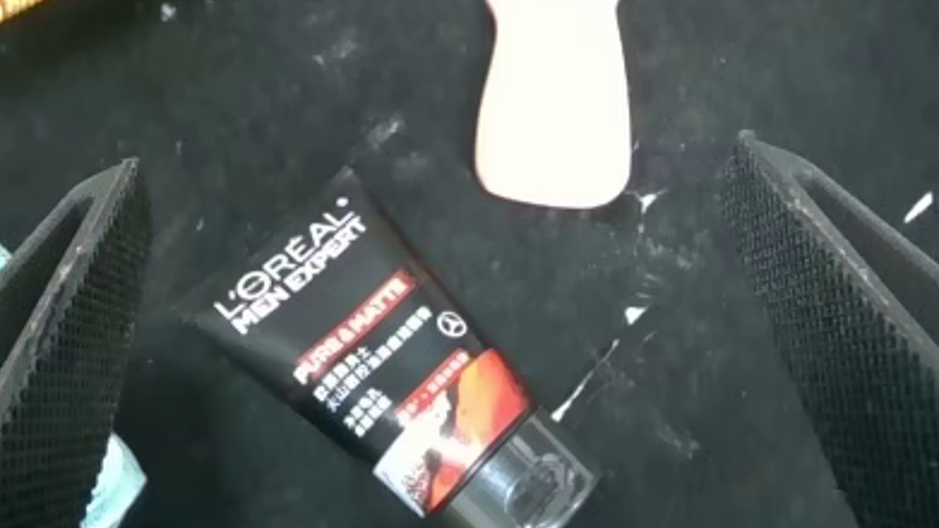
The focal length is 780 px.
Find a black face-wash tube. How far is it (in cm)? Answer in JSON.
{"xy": [332, 315], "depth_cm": 23.8}
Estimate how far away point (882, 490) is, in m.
0.083
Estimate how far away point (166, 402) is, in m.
0.239
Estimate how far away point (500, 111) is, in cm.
26.9
